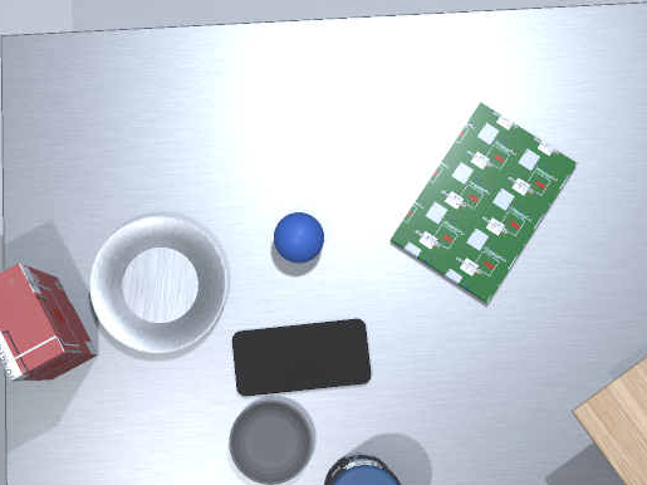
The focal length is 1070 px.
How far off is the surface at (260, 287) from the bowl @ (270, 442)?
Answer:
0.17 metres
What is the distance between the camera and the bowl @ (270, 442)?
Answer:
1.19 metres
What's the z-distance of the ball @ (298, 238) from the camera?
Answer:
1.17 metres
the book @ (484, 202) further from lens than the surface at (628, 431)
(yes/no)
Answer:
Yes
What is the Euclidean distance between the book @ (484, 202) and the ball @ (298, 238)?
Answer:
0.22 metres
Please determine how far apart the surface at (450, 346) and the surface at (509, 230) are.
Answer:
0.15 metres
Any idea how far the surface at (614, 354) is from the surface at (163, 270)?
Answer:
0.52 metres
